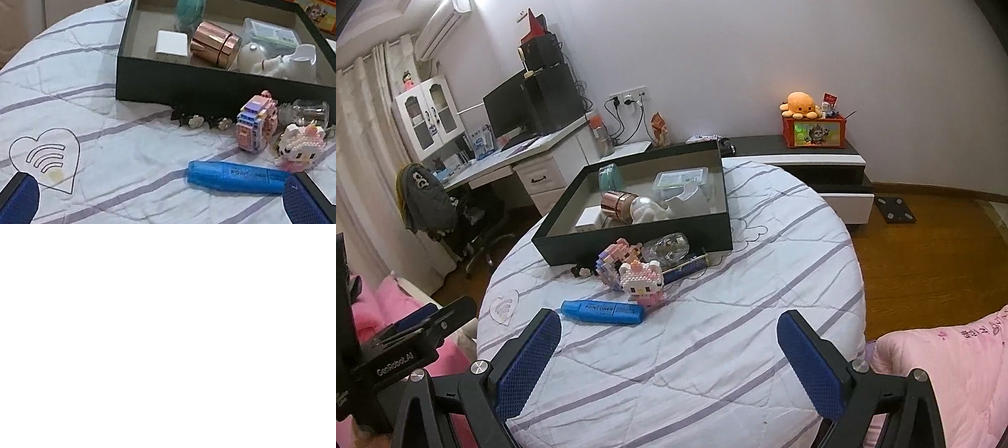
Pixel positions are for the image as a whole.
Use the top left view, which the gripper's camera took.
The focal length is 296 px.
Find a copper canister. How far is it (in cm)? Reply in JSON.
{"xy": [215, 48], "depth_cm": 33.9}
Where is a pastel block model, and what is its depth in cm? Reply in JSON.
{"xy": [253, 127], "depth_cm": 25.8}
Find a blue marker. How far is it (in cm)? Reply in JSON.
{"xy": [239, 179], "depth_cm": 23.9}
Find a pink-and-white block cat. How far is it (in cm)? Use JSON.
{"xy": [301, 145], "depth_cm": 24.0}
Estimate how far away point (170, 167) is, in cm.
25.2
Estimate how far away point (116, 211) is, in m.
0.212
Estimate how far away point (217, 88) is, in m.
0.292
